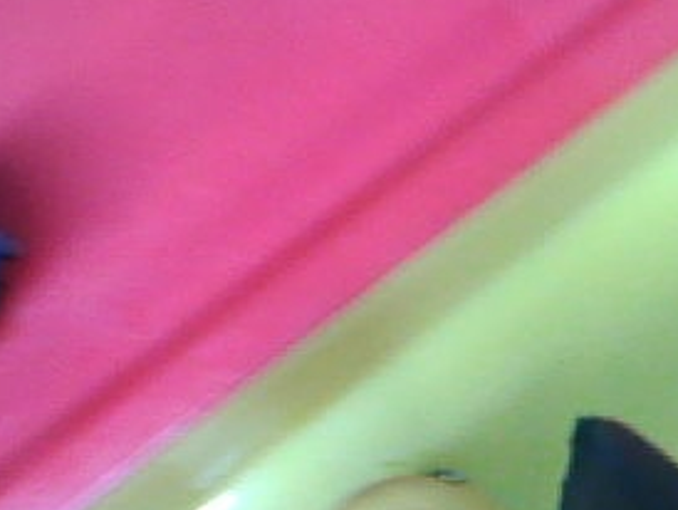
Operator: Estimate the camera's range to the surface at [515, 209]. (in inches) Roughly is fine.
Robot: Its depth is about 11 inches.
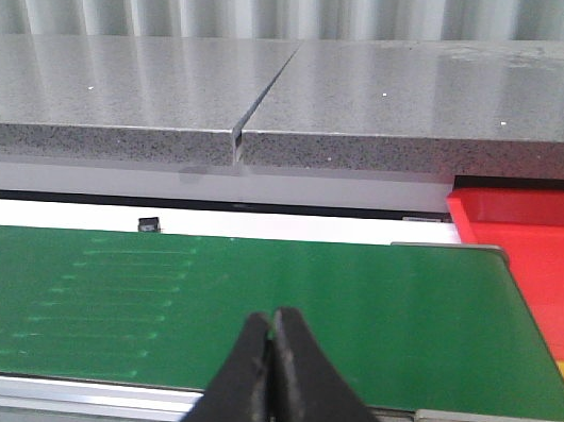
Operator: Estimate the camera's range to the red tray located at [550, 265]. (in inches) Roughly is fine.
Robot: Its depth is about 19 inches.
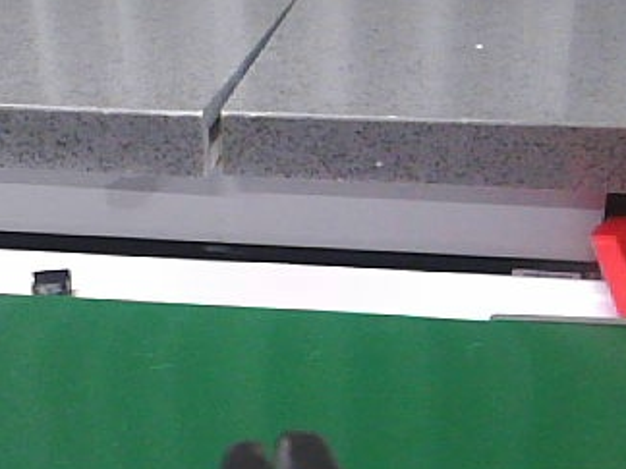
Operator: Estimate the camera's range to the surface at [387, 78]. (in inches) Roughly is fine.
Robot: Its depth is about 23 inches.
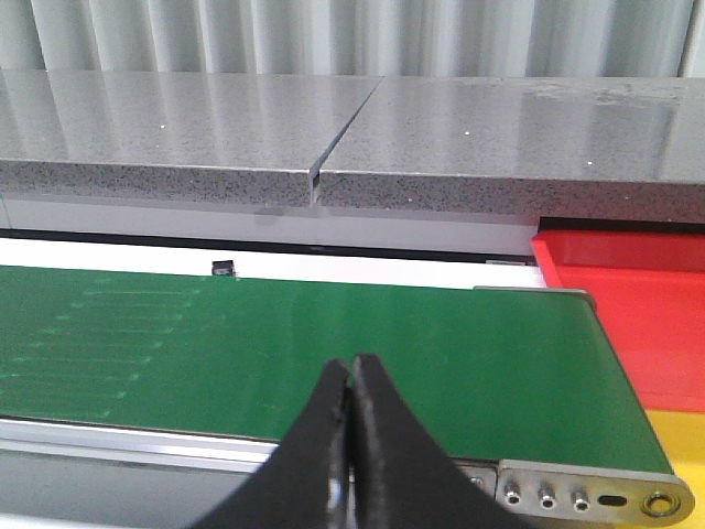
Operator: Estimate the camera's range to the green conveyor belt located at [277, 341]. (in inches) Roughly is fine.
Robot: Its depth is about 13 inches.
